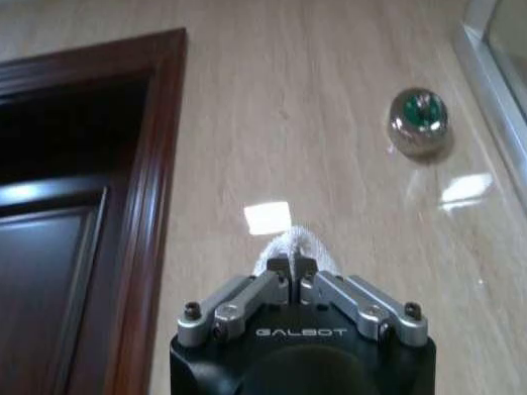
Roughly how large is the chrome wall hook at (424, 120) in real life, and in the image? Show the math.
Physical size ~ 8.7 cm
Edges: (388, 127), (447, 117)
Size in pixels = sqrt((447 - 388)**2 + (127 - 117)**2) = 60 px
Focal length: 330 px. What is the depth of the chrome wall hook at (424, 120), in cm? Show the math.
Distance = focal length * physical size / size in pixels = 330 * 8.7 / 60 = 47.8 cm
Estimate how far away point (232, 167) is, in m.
0.533
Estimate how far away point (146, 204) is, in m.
0.503
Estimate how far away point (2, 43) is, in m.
0.785
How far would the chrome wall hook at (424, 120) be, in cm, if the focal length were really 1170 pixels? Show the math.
Distance = focal length * physical size / size in pixels = 1170 * 8.7 / 60 = 169.7 cm
